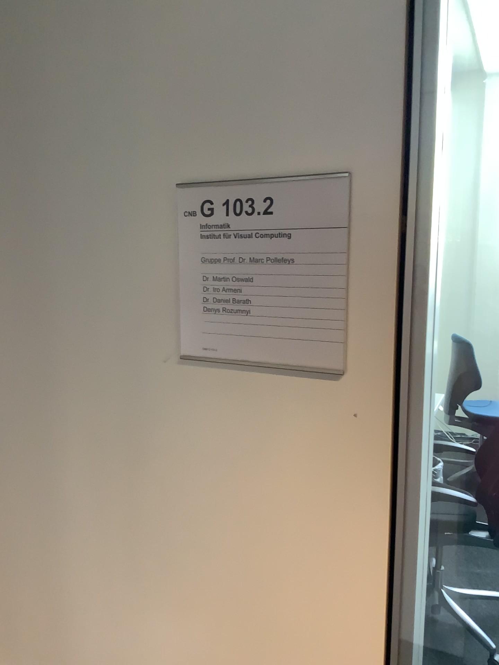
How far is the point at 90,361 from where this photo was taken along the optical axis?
0.77 metres

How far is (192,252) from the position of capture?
0.68 meters

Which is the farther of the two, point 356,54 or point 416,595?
point 416,595

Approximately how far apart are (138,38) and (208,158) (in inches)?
6.9

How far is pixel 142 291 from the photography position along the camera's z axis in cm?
71

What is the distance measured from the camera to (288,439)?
65 cm

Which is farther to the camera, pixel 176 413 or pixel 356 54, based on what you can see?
pixel 176 413

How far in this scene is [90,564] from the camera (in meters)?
0.82

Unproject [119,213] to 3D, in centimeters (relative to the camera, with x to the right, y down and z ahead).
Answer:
(-17, -14, 71)

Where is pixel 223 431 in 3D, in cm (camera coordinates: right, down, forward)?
(-3, 13, 69)

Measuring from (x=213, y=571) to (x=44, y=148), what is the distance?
0.61 metres

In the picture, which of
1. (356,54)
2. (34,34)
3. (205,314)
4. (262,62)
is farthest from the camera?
(34,34)

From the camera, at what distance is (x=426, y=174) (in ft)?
1.87

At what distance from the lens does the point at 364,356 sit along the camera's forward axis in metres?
0.61

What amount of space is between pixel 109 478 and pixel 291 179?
1.57 feet

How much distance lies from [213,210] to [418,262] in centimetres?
24

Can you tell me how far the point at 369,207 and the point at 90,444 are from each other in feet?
1.64

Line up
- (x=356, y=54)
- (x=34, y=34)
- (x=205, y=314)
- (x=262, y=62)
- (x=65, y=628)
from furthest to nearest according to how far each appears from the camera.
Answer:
(x=65, y=628) → (x=34, y=34) → (x=205, y=314) → (x=262, y=62) → (x=356, y=54)

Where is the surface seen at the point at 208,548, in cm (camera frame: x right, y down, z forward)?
(-5, 29, 72)

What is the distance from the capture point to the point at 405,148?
56cm

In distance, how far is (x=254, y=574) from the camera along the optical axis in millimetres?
693

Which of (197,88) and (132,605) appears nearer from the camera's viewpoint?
(197,88)

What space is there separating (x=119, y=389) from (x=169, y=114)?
0.36m
